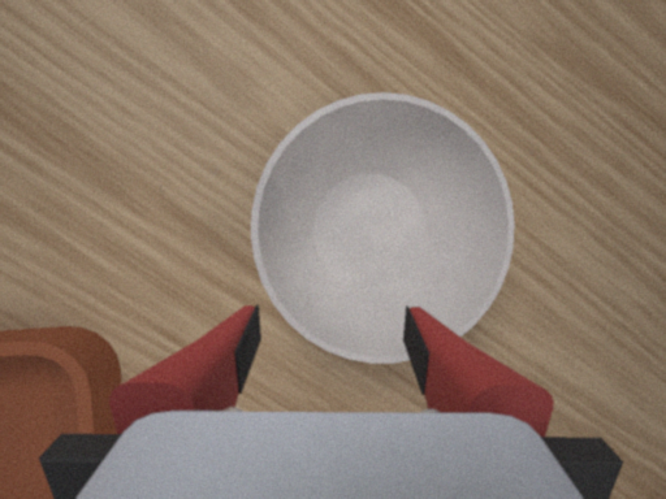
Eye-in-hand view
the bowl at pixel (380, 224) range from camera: 18.2 centimeters
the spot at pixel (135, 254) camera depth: 17.1 centimeters
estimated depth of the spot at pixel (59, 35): 16.4 centimeters
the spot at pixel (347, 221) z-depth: 18.0 centimeters
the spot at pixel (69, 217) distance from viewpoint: 16.7 centimeters
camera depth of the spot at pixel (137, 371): 17.3 centimeters
